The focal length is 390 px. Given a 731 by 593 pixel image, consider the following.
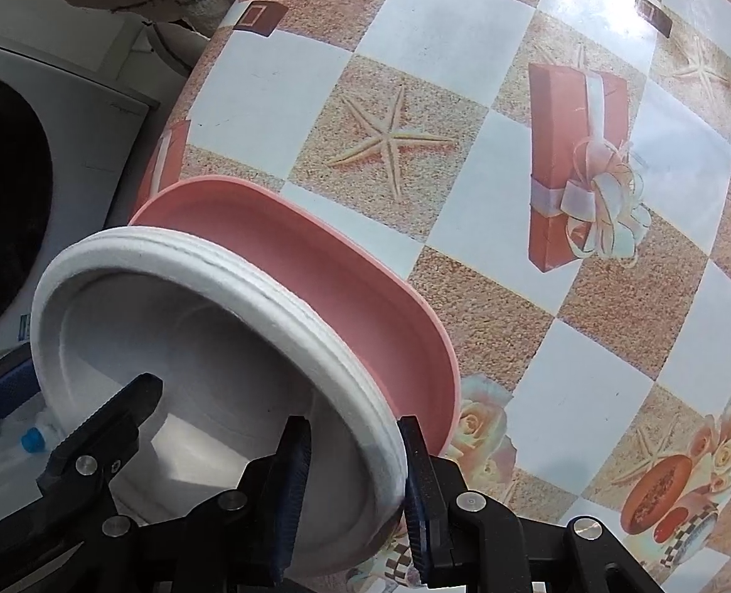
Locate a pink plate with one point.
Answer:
(348, 301)

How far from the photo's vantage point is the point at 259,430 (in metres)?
0.125

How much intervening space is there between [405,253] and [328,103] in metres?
0.072

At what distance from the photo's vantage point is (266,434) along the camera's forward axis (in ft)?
0.409

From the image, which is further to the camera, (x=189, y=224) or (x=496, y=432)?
(x=496, y=432)

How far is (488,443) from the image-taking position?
15.7 centimetres

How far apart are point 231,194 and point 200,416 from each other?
7.8cm

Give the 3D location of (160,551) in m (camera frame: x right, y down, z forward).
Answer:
(-0.040, 0.049, 0.056)

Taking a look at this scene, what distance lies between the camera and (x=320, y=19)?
0.479 ft

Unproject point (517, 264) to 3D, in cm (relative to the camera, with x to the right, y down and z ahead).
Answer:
(6.1, -1.3, 14.8)

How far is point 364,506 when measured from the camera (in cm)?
9.7

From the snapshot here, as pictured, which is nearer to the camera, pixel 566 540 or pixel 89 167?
pixel 566 540

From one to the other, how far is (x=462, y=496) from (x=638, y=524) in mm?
172

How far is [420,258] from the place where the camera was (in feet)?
0.504

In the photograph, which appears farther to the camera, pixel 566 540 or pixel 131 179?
pixel 131 179

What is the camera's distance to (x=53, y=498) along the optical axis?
0.184 ft

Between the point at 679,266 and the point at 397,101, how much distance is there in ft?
0.478

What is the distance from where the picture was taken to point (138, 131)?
685 mm
